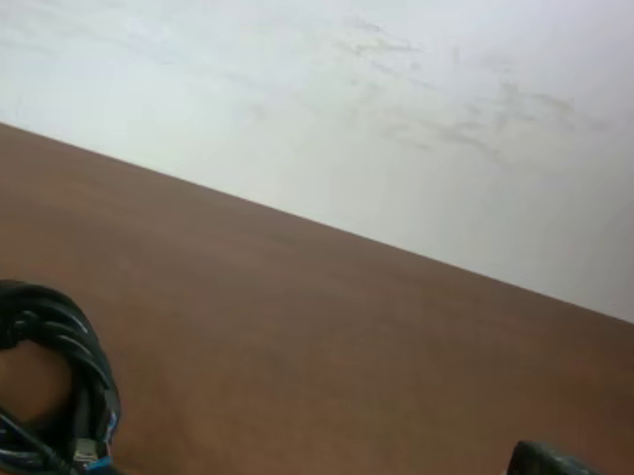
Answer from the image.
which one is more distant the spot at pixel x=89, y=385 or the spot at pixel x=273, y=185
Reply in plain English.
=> The spot at pixel x=273, y=185, by depth.
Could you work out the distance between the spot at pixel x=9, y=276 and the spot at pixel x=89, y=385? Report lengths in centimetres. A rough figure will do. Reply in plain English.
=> About 16 cm, straight-line.
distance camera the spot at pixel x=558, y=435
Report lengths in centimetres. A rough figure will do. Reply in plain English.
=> Close to 44 cm.
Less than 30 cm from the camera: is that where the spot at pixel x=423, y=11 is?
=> no
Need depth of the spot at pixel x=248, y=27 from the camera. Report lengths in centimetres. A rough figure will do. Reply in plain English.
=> It's about 57 cm away.
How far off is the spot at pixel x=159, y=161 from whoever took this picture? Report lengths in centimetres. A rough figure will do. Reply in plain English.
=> It's about 63 cm away.
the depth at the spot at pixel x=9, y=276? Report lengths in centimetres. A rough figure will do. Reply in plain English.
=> Close to 38 cm.
